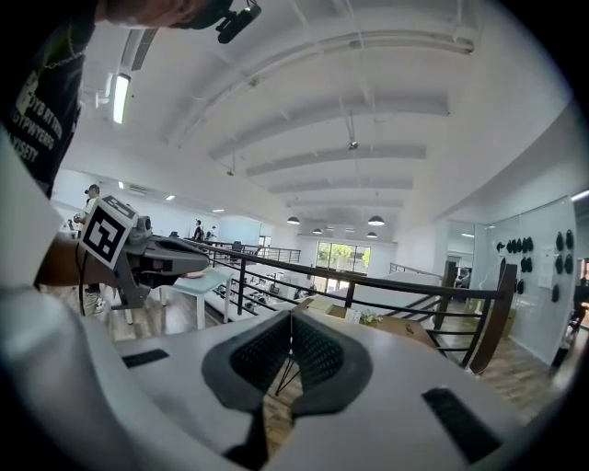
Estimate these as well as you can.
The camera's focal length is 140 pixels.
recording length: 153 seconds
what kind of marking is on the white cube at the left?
a black and white square marker pattern
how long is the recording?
the recording is 153 seconds long.
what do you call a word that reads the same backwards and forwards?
a palindrome
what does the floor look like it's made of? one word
wood
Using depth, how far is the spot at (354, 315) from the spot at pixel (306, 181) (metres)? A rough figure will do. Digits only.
5.0
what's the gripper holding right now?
nothing, it's empty
